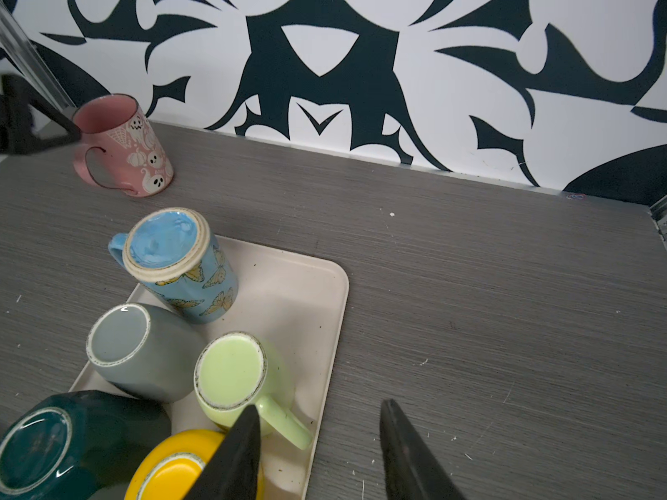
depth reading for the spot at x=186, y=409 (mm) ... 298
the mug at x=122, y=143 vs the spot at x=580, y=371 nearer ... spot at x=580, y=371
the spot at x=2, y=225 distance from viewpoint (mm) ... 426
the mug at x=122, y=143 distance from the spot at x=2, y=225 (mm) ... 257
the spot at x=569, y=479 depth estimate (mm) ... 272
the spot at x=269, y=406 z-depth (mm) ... 217
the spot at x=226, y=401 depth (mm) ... 208
